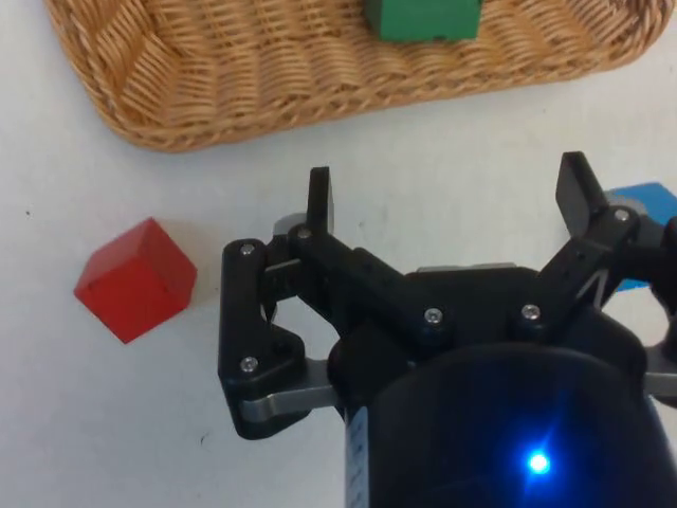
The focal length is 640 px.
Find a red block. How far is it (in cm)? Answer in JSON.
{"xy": [135, 279], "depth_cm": 38.7}
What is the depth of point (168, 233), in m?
0.43
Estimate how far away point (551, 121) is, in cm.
40.9
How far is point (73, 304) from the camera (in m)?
0.45
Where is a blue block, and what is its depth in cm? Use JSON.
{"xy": [658, 201], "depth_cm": 41.4}
